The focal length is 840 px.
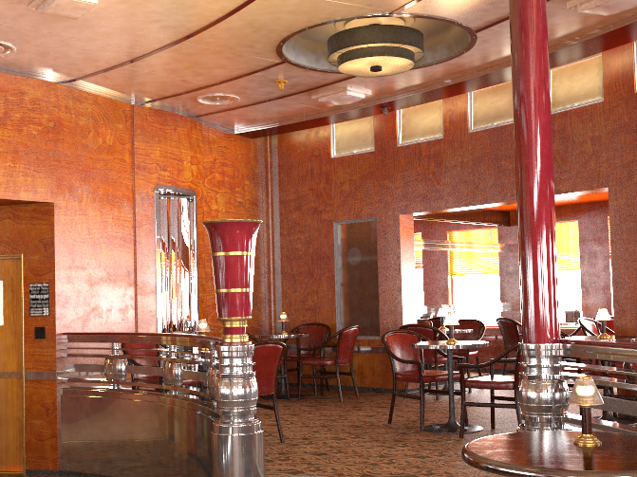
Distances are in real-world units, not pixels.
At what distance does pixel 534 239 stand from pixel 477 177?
4.37 metres

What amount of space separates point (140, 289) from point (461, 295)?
4.34 meters

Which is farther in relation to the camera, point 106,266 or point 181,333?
point 106,266

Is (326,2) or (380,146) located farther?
(380,146)

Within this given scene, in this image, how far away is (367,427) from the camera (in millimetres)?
7241

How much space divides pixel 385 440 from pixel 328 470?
47.0 inches

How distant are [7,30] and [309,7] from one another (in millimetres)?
2297

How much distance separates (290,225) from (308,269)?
0.64m

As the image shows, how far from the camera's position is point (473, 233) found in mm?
11152

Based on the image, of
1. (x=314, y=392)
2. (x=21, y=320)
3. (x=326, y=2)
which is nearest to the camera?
(x=326, y=2)

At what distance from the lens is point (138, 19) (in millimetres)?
6166

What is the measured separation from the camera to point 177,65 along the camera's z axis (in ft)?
24.4

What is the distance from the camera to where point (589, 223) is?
11028mm

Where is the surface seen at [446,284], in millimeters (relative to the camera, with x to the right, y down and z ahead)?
(1606, 585, 10621)

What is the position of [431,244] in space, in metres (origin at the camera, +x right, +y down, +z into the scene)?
(1.39, 0.07, 10.41)

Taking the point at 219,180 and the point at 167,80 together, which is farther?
the point at 219,180

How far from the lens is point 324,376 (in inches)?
358

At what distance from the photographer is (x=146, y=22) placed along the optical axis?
20.5 feet

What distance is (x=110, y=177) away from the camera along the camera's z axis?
8244 millimetres

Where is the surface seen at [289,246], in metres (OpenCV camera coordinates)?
(-0.38, 0.10, 10.77)

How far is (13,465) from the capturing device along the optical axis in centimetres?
758

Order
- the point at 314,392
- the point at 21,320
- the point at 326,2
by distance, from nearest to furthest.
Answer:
the point at 326,2, the point at 21,320, the point at 314,392

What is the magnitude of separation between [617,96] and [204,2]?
3.91m
